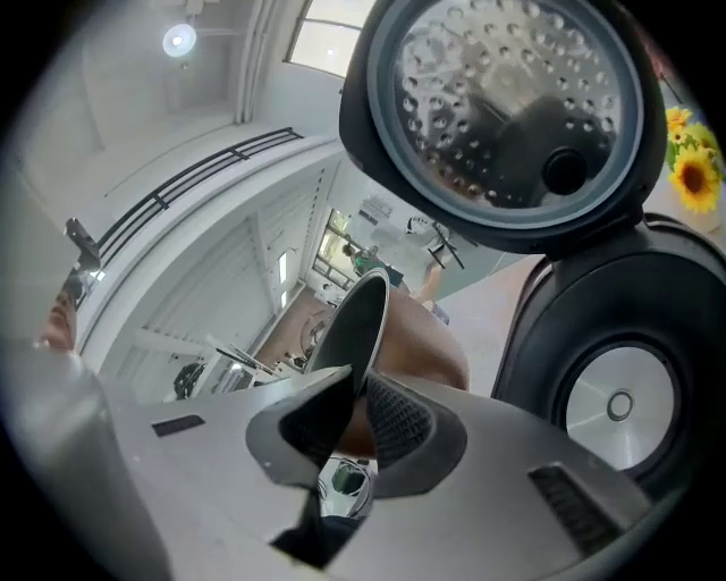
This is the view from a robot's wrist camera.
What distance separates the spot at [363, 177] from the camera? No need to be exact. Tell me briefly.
Somewhere near 2.8 meters.
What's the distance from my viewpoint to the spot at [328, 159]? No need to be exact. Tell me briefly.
Approximately 2.2 meters.
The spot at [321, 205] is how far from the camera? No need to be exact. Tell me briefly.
Around 3.5 meters.
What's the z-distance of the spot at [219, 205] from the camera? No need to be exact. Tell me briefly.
Maybe 1.3 meters.
